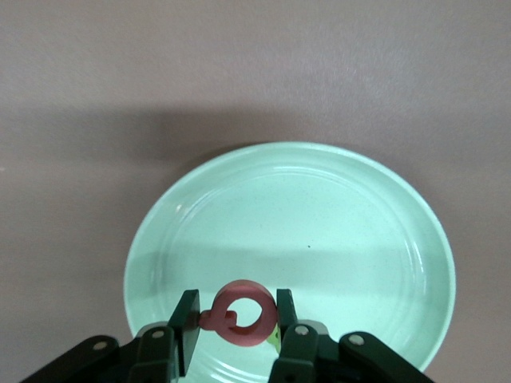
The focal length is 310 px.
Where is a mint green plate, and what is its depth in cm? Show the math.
Pixel: (313, 219)
Edges: (140, 228), (454, 267)
Size in pixels = sqrt((454 - 140)**2 + (267 - 228)**2) = 316 px
Physical size ~ 17.9 cm
Depth = focal length * physical size / size in pixels = 310 * 17.9 / 316 = 17.6 cm
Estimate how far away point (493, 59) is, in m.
0.170
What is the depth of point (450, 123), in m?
0.179
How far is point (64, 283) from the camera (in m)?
0.211
